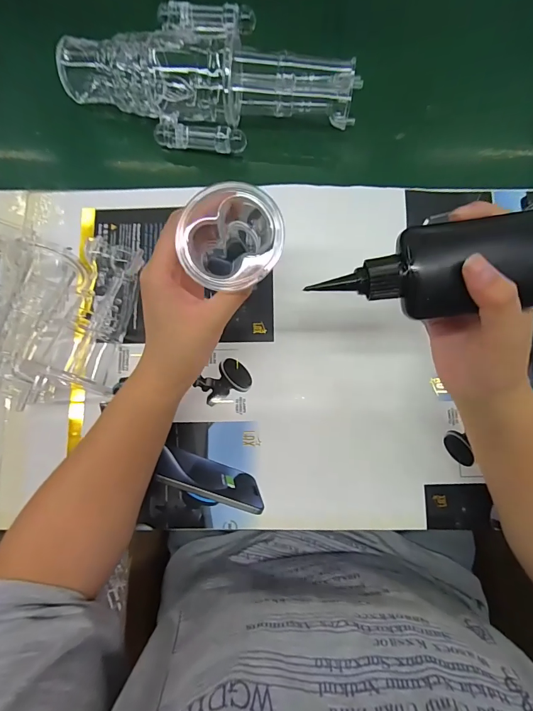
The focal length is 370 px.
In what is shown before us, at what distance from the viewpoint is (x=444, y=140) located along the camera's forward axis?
58.6cm

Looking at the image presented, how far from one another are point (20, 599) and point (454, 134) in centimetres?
76.2

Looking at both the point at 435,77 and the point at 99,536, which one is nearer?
the point at 99,536

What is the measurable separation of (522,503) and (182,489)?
28.6cm

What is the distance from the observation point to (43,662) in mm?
228

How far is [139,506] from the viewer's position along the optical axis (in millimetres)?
312

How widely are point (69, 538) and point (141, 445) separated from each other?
8.1cm

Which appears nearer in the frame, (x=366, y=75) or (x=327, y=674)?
(x=327, y=674)

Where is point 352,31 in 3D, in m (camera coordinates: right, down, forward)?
(0.132, -0.493, 0.562)

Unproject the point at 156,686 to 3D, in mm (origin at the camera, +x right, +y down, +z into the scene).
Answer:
(-75, 225, 252)

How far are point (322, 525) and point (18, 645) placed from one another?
0.763 feet

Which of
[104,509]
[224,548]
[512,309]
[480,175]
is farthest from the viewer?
[480,175]

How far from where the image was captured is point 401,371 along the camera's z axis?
1.144 feet

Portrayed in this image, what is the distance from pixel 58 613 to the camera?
0.869 ft

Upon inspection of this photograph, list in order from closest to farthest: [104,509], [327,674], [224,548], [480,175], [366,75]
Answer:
[327,674] < [104,509] < [224,548] < [480,175] < [366,75]

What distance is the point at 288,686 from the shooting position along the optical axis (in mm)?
230

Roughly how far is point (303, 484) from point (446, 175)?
513 mm

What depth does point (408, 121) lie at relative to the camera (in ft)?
1.983

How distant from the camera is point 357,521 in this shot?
330 mm

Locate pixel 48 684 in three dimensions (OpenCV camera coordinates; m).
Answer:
(-0.131, 0.197, 0.221)

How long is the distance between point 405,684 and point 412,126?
708 mm

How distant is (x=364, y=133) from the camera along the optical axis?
2.092 feet

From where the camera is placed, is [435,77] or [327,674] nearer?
[327,674]
